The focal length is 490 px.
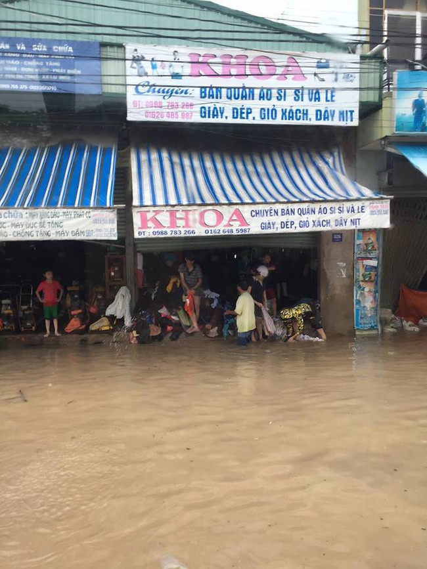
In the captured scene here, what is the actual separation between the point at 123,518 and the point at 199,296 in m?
6.92

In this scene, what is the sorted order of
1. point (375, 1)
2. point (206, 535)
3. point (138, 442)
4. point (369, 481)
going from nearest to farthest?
point (206, 535)
point (369, 481)
point (138, 442)
point (375, 1)

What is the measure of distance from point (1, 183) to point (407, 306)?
9012mm

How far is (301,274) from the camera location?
11672 mm

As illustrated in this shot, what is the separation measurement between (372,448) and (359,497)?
933 mm

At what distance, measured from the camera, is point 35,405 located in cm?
598

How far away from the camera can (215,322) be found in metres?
10.5

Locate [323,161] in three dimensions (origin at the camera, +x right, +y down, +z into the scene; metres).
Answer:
(2.27, -2.55, 10.19)

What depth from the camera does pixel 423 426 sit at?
201 inches

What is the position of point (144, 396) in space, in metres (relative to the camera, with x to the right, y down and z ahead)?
(-0.89, 1.44, 6.36)

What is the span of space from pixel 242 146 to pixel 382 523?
820 centimetres

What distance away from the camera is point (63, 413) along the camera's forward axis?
571 cm

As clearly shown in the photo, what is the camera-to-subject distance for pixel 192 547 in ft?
10.6

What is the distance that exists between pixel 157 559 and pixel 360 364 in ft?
18.3

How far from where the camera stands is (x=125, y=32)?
9172mm

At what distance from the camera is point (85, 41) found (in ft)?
29.2

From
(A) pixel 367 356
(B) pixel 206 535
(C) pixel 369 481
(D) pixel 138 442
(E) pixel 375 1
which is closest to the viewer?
(B) pixel 206 535

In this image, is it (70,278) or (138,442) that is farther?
(70,278)

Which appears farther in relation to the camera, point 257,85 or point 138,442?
point 257,85

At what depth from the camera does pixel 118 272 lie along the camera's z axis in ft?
36.2

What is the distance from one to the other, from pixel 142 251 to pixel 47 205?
127 inches

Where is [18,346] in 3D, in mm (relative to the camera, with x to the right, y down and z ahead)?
(-3813, 1217, 9617)

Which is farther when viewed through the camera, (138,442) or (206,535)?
(138,442)
